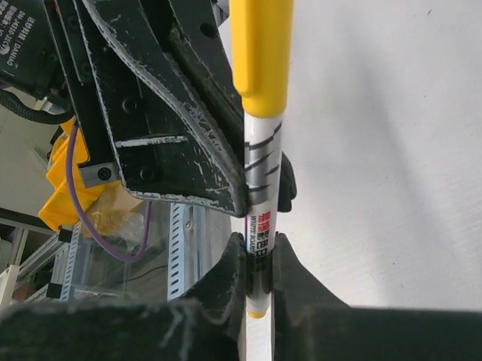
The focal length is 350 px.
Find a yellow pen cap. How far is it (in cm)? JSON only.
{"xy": [260, 5], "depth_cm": 6.4}
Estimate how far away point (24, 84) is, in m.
0.196
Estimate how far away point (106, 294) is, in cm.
58.5
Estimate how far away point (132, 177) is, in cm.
15.2
